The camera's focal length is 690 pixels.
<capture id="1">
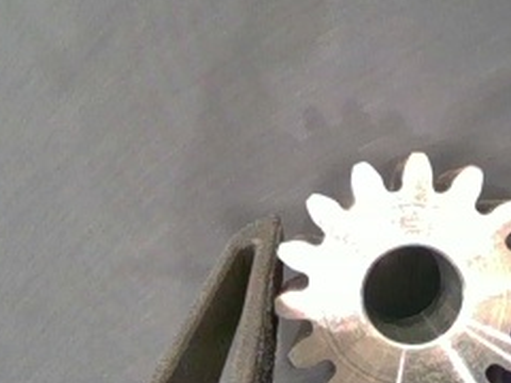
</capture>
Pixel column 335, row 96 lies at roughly 0.144 meters from the camera.
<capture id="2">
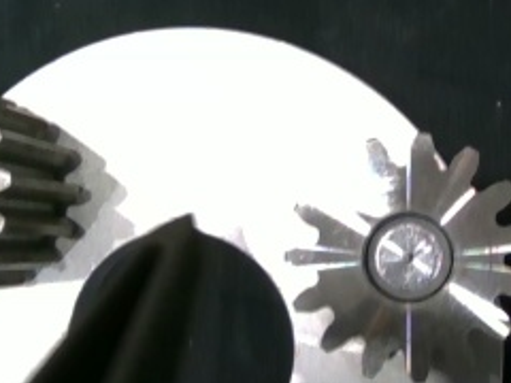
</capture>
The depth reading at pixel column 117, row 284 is 0.107 meters.
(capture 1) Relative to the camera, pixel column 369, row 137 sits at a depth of 0.143 meters.
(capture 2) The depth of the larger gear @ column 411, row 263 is 0.116 meters.
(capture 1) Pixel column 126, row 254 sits 0.149 meters from the camera.
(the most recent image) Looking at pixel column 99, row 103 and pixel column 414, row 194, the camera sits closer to pixel column 414, row 194.
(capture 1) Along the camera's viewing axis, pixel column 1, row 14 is 0.154 meters out.
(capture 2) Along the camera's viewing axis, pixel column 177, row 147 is 0.154 meters out.
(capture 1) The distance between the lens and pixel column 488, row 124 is 0.140 meters.
